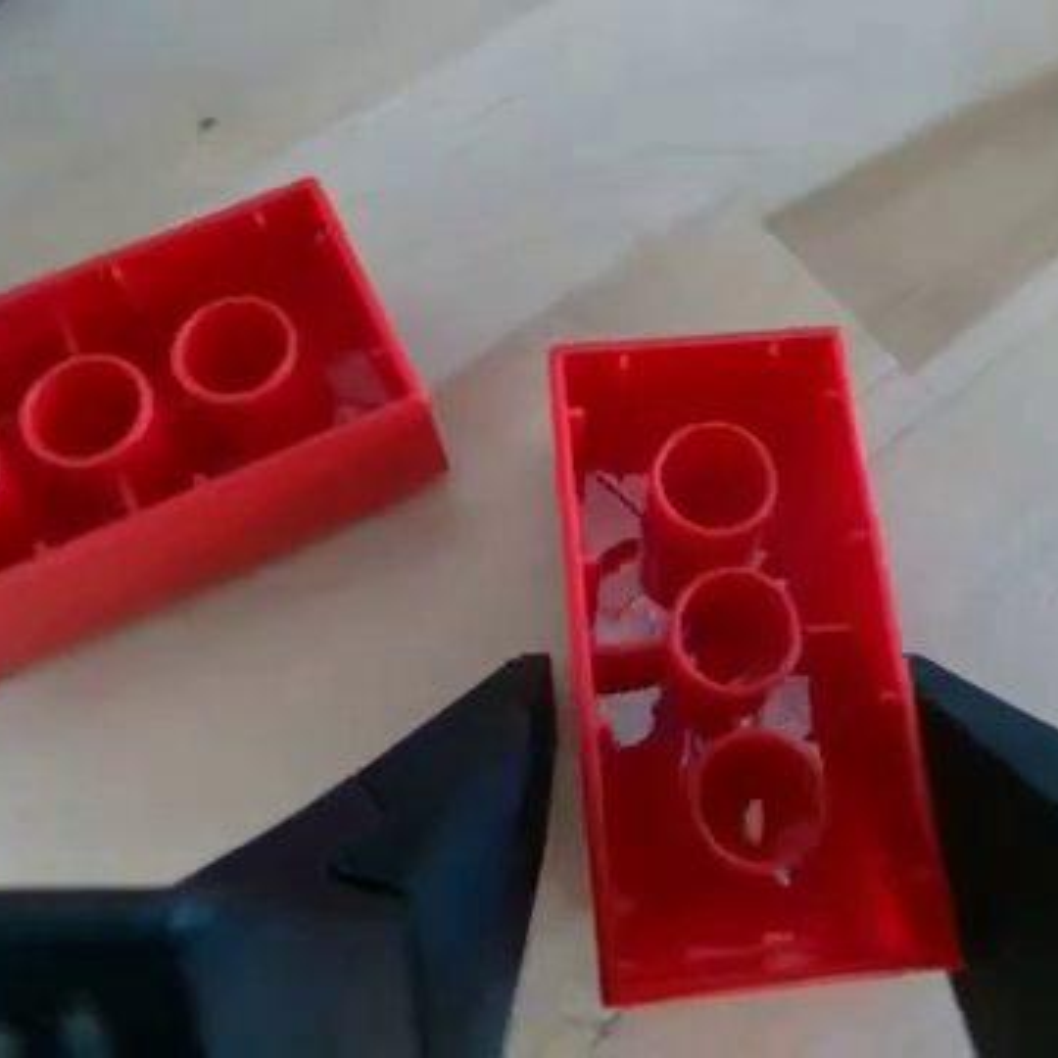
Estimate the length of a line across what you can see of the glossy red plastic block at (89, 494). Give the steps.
Physical size ≈ 3.6 cm
Edges: (13, 292), (133, 611)
Apparent size = √((133 − 13)² + (611 − 292)²) = 341 px
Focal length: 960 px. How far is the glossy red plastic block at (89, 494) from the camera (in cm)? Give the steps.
Depth = focal length × physical size ÷ apparent size = 960 × 3.6 ÷ 341 = 10.1 cm
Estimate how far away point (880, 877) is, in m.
0.088
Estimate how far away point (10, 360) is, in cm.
10.1
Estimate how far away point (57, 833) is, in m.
0.105
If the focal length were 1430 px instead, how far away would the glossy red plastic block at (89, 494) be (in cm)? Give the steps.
Depth = focal length × physical size ÷ apparent size = 1430 × 3.6 ÷ 341 = 15.1 cm
